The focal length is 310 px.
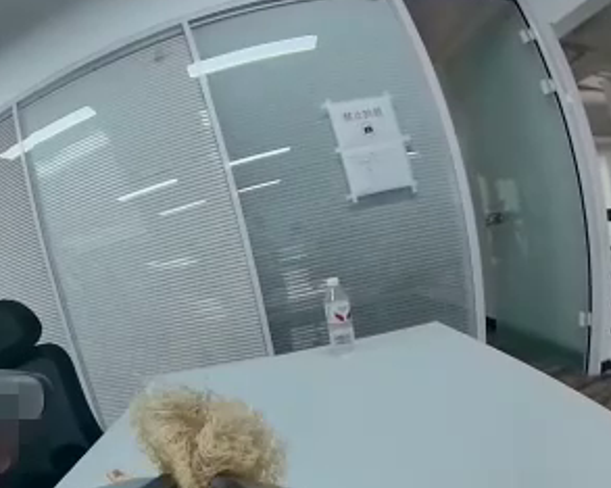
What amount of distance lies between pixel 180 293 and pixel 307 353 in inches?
28.77

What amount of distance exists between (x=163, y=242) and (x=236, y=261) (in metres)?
0.34

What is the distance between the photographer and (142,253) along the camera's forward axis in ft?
4.34

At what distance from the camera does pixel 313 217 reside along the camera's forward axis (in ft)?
4.66

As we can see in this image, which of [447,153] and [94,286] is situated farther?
[447,153]

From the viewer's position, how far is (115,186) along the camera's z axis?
4.335 feet

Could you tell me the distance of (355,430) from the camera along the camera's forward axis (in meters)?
0.46

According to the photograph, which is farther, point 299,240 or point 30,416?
point 299,240

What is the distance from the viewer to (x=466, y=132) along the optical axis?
175.5cm

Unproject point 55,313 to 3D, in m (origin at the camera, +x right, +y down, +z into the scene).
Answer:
(-1.247, 0.302, 1.238)

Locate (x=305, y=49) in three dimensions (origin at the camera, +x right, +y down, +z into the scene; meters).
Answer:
(0.043, -0.899, 1.463)

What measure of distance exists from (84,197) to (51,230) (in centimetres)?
25.7

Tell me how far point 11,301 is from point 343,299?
820 millimetres

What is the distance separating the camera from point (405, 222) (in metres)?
1.46

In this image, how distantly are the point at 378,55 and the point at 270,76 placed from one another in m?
0.51

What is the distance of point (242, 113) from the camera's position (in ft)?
4.63

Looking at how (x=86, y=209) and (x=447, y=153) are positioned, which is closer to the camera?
(x=86, y=209)

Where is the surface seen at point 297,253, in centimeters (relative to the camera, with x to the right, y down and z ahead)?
(-3.4, 3.9, 140.5)

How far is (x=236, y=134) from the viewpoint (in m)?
1.40

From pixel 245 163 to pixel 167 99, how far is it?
0.48 metres

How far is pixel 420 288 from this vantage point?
146.1 centimetres
